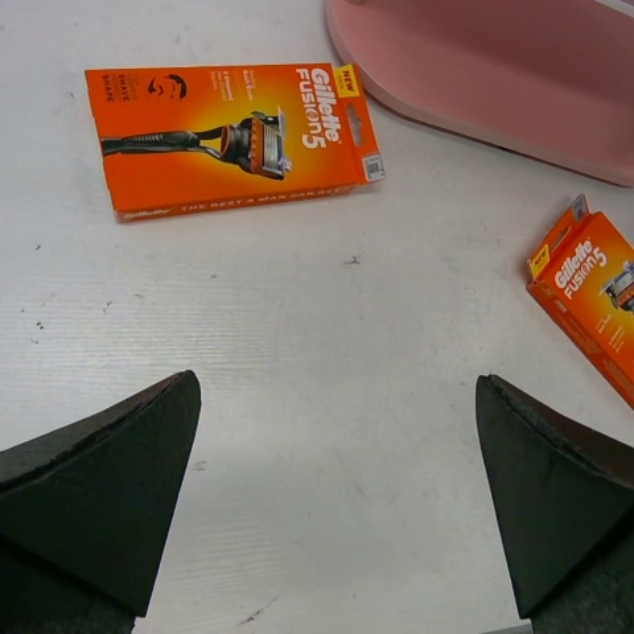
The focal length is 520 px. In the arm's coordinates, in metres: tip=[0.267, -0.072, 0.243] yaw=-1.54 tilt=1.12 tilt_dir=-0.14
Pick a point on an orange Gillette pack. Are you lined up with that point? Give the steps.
Orange Gillette pack: pixel (592, 283)
Going straight down, the gripper lands at: (241, 410)
Error right in the picture ≈ 0.291 m
Error up in the picture ≈ 0.114 m
Picture right, in the arm's axes = (cos(yaw), sin(yaw)) = (cos(-1.54), sin(-1.54)) = (0.031, -1.000)
Picture up, in the arm's axes = (-sin(yaw), cos(yaw)) = (1.000, 0.031)
Move = error right · picture right + error up · picture up = 0.291 · (0.031, -1.000) + 0.114 · (1.000, 0.031) = (0.123, -0.287) m
Target = tip + move = (0.267, -0.072) + (0.123, -0.287) = (0.390, -0.359) m
Distance to move = √(0.123² + (-0.287)²) = 0.312 m
Lined up (within 0.02 m)? 0.312 ≥ 0.02, so no
